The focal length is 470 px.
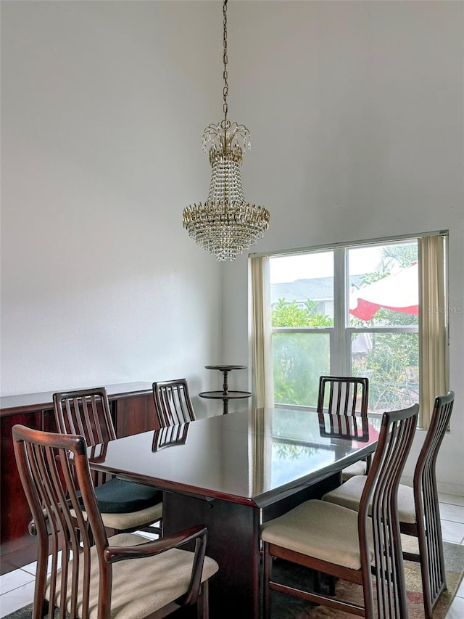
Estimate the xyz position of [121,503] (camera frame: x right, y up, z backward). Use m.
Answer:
(-0.55, -0.96, -2.33)

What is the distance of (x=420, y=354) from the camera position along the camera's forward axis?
4.21 meters

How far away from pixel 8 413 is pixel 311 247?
3.24 meters

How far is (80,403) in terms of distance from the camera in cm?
281

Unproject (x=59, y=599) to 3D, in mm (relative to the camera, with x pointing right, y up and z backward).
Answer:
(-573, -961, -1560)

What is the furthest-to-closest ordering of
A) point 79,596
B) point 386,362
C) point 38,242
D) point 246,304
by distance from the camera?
1. point 246,304
2. point 386,362
3. point 38,242
4. point 79,596

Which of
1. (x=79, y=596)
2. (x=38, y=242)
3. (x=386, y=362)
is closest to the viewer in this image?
(x=79, y=596)

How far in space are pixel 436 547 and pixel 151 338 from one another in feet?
9.77

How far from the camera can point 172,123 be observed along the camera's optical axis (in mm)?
4875

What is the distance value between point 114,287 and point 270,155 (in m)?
2.32

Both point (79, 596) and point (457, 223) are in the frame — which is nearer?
point (79, 596)

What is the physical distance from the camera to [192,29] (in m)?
5.15

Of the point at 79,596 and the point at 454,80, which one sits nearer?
the point at 79,596

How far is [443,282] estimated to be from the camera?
4105 mm

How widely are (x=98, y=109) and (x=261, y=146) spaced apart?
75.4 inches

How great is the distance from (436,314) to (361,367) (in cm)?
88

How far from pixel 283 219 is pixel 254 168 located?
727mm

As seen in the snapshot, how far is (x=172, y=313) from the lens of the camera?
484cm

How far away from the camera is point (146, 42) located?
180 inches

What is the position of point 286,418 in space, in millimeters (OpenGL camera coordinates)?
(373, -751, -3252)

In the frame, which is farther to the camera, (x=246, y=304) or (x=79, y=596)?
(x=246, y=304)

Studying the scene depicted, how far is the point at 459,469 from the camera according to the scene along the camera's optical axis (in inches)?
156

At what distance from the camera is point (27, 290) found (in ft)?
11.3
